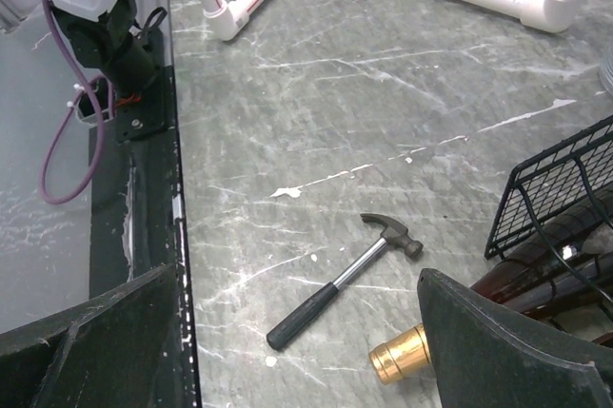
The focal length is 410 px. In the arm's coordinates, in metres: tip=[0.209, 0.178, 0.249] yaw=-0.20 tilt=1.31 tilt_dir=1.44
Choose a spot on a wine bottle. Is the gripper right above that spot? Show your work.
Wine bottle: pixel (529, 266)
Going straight down, the gripper lands at: (369, 360)
Offset right in the image ≈ 0.129 m
Offset up in the image ≈ 0.058 m
Image right, in the arm's axes = (cos(yaw), sin(yaw)) = (cos(-0.20), sin(-0.20)) = (0.980, -0.199)
Image up, in the arm's axes = (-sin(yaw), cos(yaw)) = (0.199, 0.980)
Move = offset right × image right + offset up × image up = 0.129 × (0.980, -0.199) + 0.058 × (0.199, 0.980) = (0.138, 0.031) m
New position = tip + move = (0.209, 0.178) + (0.138, 0.031) = (0.347, 0.209) m
Distance to move = √(0.138² + 0.031²) = 0.141 m
Lined up (within 0.02 m)? 0.141 ≥ 0.02, so no
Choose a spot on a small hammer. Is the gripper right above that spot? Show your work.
Small hammer: pixel (394, 237)
Going straight down, the gripper lands at: (369, 360)
Offset right in the image ≈ 0.031 m
Offset up in the image ≈ 0.108 m
Image right, in the arm's axes = (cos(yaw), sin(yaw)) = (cos(-0.20), sin(-0.20)) = (0.980, -0.199)
Image up, in the arm's axes = (-sin(yaw), cos(yaw)) = (0.199, 0.980)
Move = offset right × image right + offset up × image up = 0.031 × (0.980, -0.199) + 0.108 × (0.199, 0.980) = (0.052, 0.100) m
New position = tip + move = (0.209, 0.178) + (0.052, 0.100) = (0.261, 0.278) m
Distance to move = √(0.052² + 0.100²) = 0.113 m
Lined up (within 0.02 m)? 0.113 ≥ 0.02, so no
